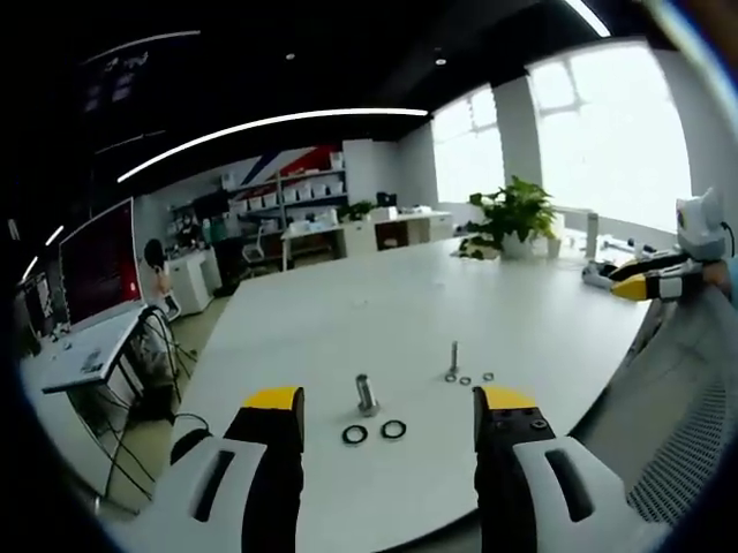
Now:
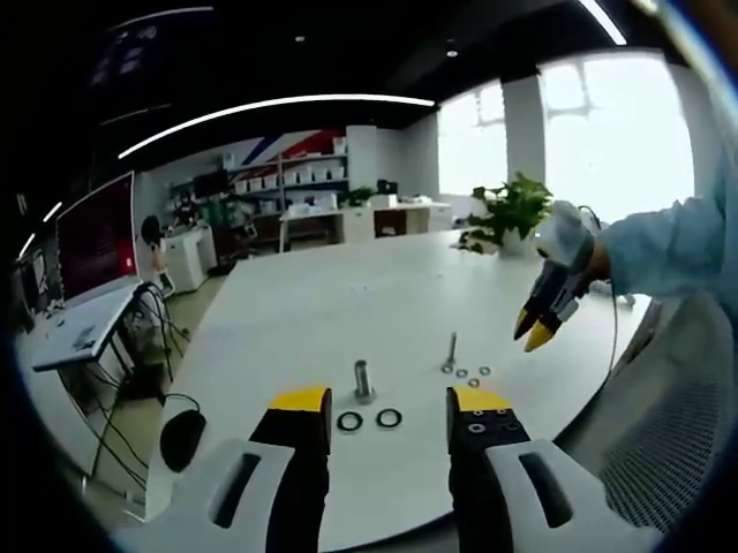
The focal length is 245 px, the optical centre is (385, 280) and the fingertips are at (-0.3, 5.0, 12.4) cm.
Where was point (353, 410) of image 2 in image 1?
[357, 423]
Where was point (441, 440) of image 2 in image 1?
[449, 446]
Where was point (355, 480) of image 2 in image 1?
[362, 491]
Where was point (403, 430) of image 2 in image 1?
[407, 440]
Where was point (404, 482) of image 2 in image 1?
[410, 490]
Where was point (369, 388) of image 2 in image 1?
[373, 401]
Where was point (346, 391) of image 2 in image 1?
[351, 405]
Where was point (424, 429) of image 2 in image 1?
[429, 438]
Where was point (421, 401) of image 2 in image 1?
[425, 411]
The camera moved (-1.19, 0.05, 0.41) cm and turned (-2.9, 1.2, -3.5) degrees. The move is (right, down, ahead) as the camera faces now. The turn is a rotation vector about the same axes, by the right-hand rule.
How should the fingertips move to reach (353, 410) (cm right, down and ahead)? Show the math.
Match in image 1: (357, 423)
Lens distortion: too large to triangulate
Estimated depth ≈ 30.2 cm
Right of the camera ≈ -4.5 cm
Down from the camera ≈ 18.0 cm
Offset = (right, down, depth) − fingertips = (-4.5, 18.0, 30.2) − (-0.3, 5.0, 12.4) = (-4.2, 13.0, 17.8) cm
If I closed now, would that point be between the fingertips? no
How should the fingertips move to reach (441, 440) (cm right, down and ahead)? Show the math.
Match in image 1: (449, 446)
Lens distortion: too large to triangulate
Estimated depth ≈ 24.9 cm
Right of the camera ≈ 6.9 cm
Down from the camera ≈ 19.8 cm
Offset = (right, down, depth) − fingertips = (6.9, 19.8, 24.9) − (-0.3, 5.0, 12.4) = (7.2, 14.8, 12.5) cm
If I closed now, would that point be between the fingertips? no
